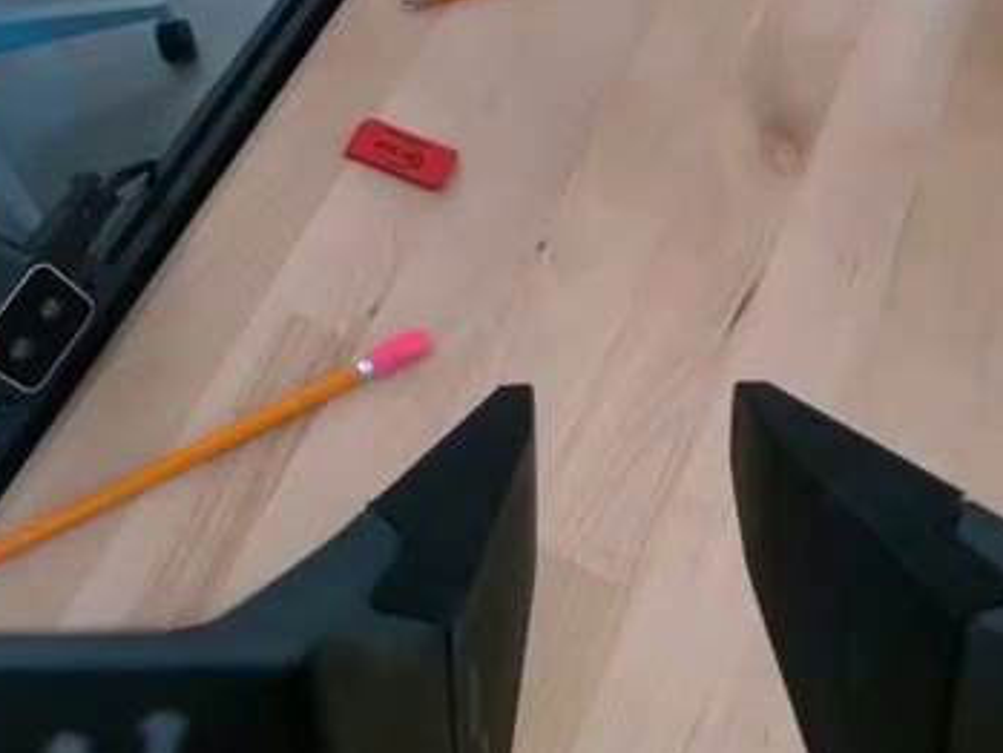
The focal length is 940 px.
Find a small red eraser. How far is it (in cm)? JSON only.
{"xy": [389, 148], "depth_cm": 41.9}
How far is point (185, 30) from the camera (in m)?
1.432
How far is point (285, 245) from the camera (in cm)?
40.5
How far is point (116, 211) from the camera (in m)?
0.405
